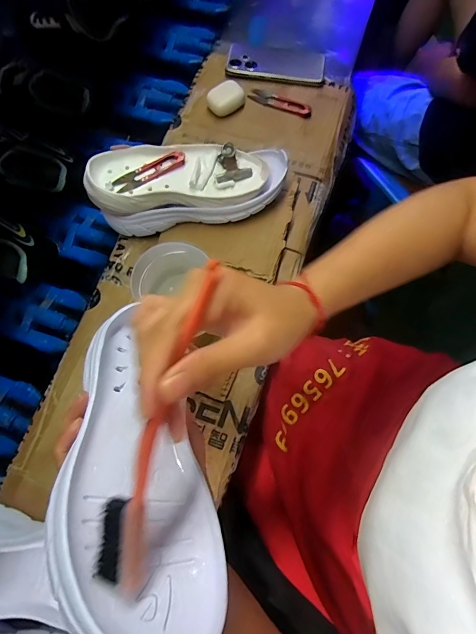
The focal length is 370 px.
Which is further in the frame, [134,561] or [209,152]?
[209,152]

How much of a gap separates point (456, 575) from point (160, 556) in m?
0.168

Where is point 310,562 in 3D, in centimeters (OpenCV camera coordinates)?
(8.3, 28.1, 42.0)

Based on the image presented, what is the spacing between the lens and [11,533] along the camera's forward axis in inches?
13.11

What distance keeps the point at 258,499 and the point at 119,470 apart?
30.2cm

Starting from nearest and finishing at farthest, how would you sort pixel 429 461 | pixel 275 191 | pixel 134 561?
1. pixel 134 561
2. pixel 429 461
3. pixel 275 191

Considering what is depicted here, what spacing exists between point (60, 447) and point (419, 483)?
24.3cm

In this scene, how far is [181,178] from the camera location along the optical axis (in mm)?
475

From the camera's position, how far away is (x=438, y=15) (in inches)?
35.75

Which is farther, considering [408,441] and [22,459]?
[22,459]

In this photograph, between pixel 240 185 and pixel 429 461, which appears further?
pixel 240 185

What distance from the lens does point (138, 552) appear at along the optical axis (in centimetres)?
18.1

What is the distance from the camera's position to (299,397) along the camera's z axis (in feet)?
1.666

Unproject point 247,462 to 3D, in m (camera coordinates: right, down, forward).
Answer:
(0.013, 0.204, 0.516)

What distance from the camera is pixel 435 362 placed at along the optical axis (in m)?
0.518

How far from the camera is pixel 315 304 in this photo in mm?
249

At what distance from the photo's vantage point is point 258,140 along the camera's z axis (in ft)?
1.881

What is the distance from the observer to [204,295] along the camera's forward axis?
195mm

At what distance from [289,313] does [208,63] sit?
1.900ft

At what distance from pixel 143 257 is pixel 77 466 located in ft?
0.798

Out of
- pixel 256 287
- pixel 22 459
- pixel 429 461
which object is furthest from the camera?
pixel 22 459

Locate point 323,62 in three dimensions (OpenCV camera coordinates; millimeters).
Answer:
(143, -426, 615)

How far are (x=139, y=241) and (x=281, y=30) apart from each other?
470 mm
